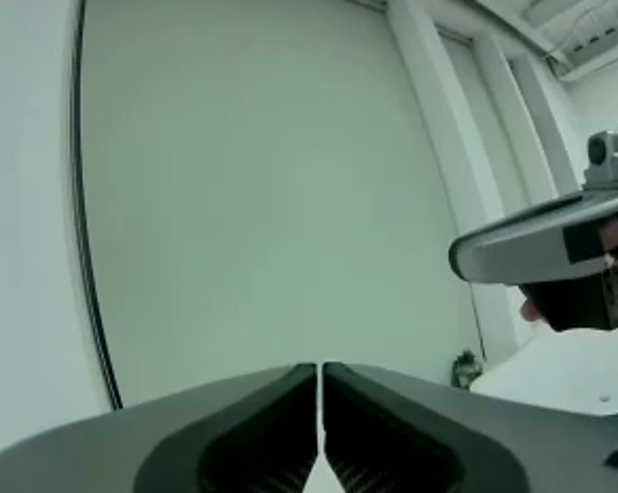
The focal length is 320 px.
Q: More than 1400 millimetres between the camera and the spot at pixel 140,187?
A: No.
Q: Between the spot at pixel 96,58 and the spot at pixel 62,39, what's closest to the camera?
A: spot at pixel 62,39
Q: i need the depth for the spot at pixel 238,142
Use millimeters.
A: 1017
Q: How far is the spot at pixel 449,159 from where the picture was taken, in millimeters?
A: 1536
